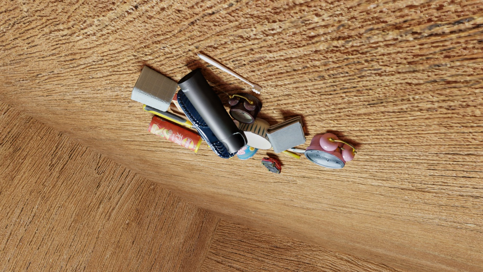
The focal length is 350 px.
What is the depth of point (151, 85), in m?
0.986
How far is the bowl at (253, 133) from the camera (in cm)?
104.9
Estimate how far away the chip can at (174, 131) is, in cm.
138.6
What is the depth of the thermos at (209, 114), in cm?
92.8
